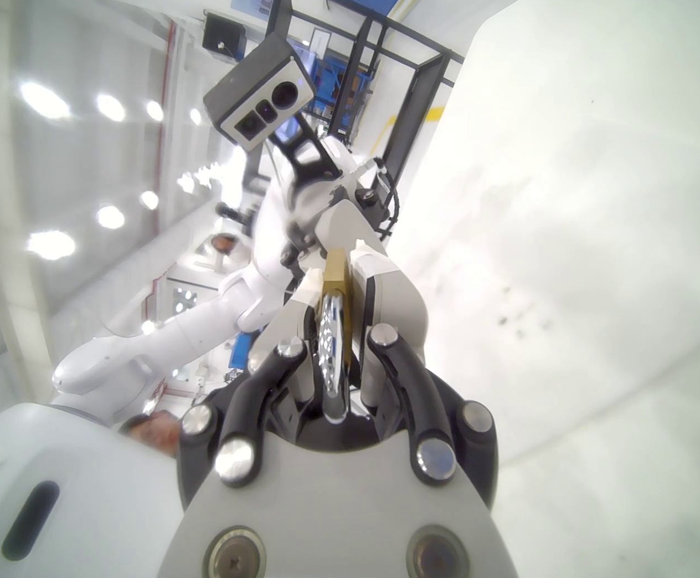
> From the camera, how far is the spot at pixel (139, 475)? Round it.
29cm
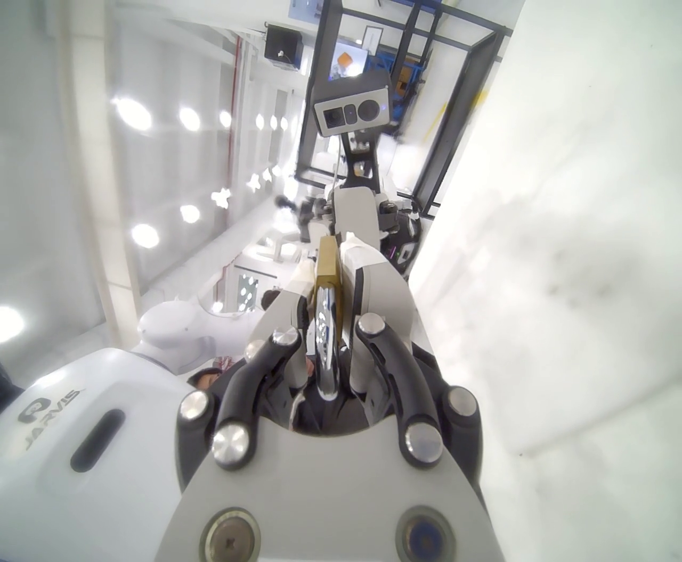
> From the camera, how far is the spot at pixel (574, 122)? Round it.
25cm
